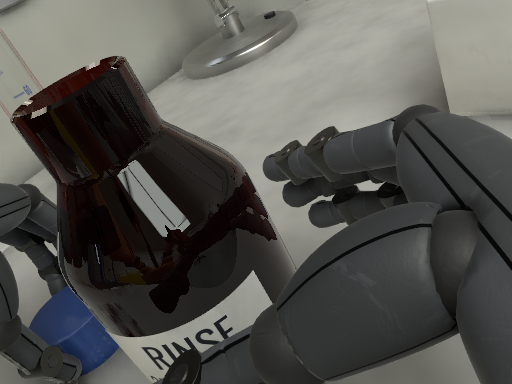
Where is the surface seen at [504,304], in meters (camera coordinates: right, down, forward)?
(0.034, 0.015, 0.063)

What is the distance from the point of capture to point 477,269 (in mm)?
70

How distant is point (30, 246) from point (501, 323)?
0.26 metres

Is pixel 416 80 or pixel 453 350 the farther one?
pixel 416 80

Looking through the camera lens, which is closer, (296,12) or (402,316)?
(402,316)

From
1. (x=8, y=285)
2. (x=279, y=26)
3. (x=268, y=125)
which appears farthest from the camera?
(x=279, y=26)

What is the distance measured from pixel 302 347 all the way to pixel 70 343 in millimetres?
183

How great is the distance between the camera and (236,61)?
0.58 m

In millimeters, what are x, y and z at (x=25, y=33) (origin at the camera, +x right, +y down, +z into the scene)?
(-275, -189, 557)

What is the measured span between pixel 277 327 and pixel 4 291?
0.478ft

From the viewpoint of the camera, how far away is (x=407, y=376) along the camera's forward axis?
0.17 meters

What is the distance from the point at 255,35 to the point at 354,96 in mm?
261

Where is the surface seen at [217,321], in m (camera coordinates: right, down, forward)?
(-0.012, 0.039, 0.141)

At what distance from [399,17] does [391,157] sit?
1.360ft

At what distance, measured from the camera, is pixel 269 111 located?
0.43 metres

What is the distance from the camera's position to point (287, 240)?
10.36 inches

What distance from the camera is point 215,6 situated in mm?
615

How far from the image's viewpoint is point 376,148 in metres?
0.13

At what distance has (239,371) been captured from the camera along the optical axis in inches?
3.93

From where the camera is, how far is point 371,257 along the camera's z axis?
7.9cm

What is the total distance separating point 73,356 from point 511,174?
22.2 cm

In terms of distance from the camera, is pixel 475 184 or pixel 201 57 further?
pixel 201 57

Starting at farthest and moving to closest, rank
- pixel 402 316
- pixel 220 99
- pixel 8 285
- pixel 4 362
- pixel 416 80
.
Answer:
pixel 220 99 → pixel 416 80 → pixel 4 362 → pixel 8 285 → pixel 402 316
